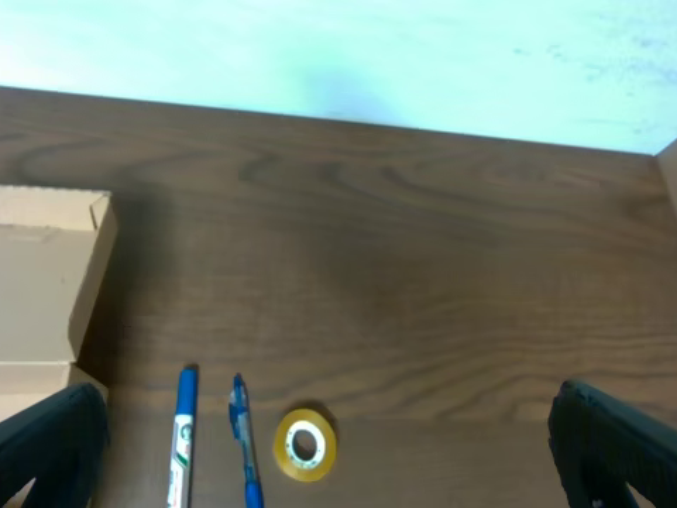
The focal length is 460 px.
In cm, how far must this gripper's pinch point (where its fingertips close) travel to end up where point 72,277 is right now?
33.2

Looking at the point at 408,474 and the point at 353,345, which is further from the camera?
the point at 353,345

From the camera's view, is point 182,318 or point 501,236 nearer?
point 182,318

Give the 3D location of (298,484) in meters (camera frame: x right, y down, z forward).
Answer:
(-0.034, 0.197, 0.389)

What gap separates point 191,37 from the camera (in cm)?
46.2

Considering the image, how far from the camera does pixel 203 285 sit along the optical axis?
1.478 feet

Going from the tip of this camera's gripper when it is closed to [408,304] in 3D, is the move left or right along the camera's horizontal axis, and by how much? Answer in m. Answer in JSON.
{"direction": "right", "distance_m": 0.076}

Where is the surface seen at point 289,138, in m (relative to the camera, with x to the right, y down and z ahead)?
(-0.059, -0.138, 0.547)

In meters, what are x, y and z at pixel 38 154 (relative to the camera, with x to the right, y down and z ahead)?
(-0.323, -0.107, 0.479)

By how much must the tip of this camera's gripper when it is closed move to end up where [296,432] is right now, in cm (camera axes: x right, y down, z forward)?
(-3.4, 12.3, 30.7)

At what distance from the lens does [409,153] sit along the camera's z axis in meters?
0.569

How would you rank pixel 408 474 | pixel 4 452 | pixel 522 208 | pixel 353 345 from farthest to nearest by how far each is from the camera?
pixel 522 208, pixel 353 345, pixel 408 474, pixel 4 452

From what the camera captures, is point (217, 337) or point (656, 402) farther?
point (656, 402)

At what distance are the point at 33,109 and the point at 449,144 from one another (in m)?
0.494

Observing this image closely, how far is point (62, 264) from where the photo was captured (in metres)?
0.361

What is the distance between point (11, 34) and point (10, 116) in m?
0.089

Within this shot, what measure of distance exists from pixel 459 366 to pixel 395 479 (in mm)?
125

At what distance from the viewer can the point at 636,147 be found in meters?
0.630

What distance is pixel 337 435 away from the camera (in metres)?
0.411

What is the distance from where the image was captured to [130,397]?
394mm

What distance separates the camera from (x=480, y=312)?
491mm

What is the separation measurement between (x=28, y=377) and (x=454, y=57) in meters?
0.493

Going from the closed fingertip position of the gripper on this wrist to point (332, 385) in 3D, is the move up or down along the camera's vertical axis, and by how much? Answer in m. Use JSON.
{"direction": "down", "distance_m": 0.089}

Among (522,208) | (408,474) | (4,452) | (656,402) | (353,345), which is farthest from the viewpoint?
(522,208)

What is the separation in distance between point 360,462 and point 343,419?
0.038m

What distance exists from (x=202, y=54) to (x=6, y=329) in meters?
0.326

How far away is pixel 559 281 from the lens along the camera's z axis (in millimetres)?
525
